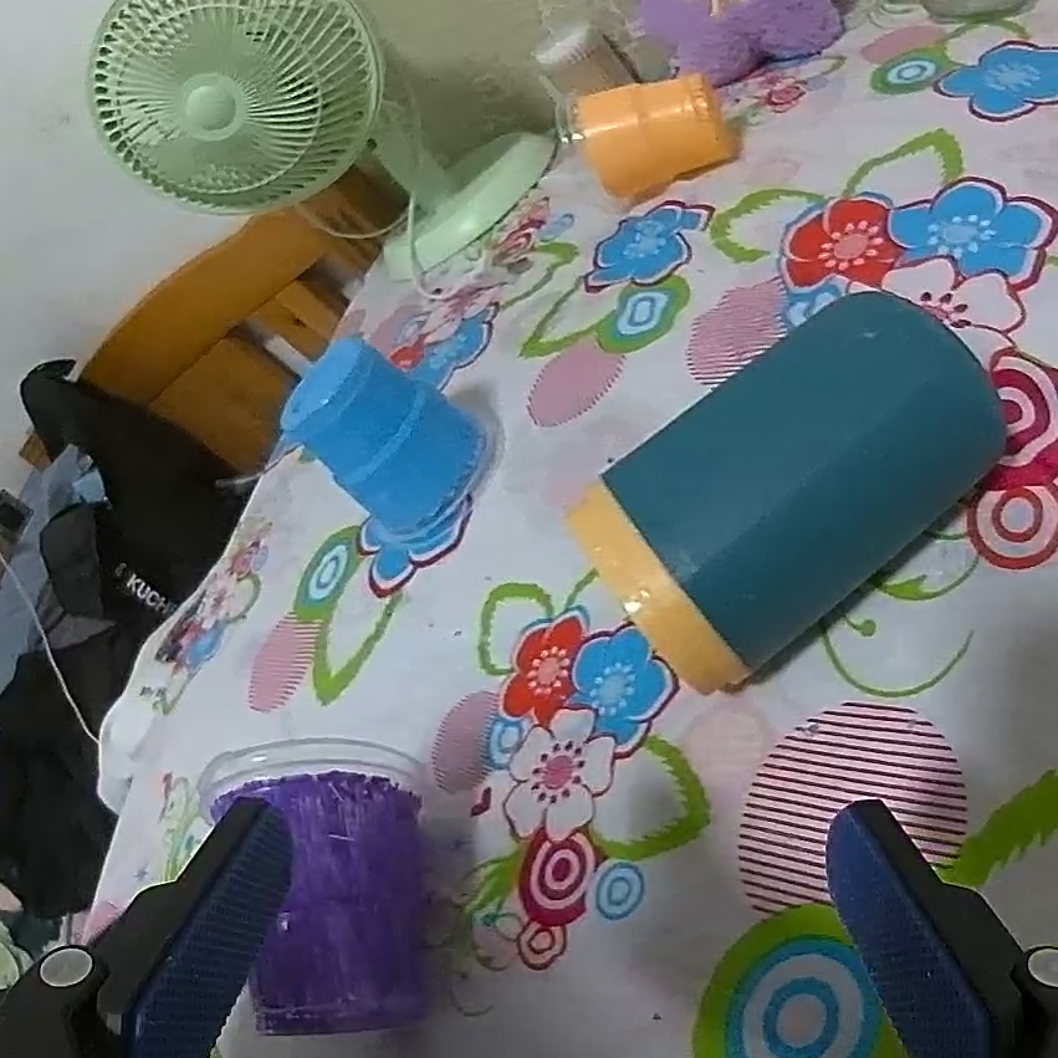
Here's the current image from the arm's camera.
Bucketing x into two bins where bin 0 is the left half, which does the purple plush toy fall in, column 1 or column 0?
Answer:
column 1
If the purple plastic cup at (346, 949) and the orange cup at (642, 136) were swept leftward together in the camera's view, which of the orange cup at (642, 136) or the purple plastic cup at (346, 949) would be at the back, liable to be bumped from behind?
Answer:
the orange cup
If a background remover erased everything farther away than the nearer of the purple plush toy and the purple plastic cup at (346, 949), would the purple plush toy be erased?
Answer:
yes
Which direction, left or right, must x grow across the image so that the purple plastic cup at (346, 949) gets a larger x than the purple plush toy?
Answer:
left
Copying the photo's arrangement of the orange cup at (642, 136) and the blue cup at (393, 444) onto a shelf, which side would the blue cup at (393, 444) occupy, left or right?
Answer:
left
